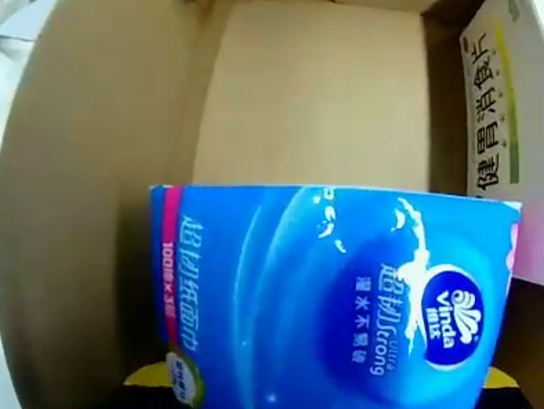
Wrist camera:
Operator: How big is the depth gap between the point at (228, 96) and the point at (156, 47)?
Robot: 0.042 m
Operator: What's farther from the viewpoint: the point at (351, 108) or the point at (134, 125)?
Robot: The point at (351, 108)
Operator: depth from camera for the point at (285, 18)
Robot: 0.122 m
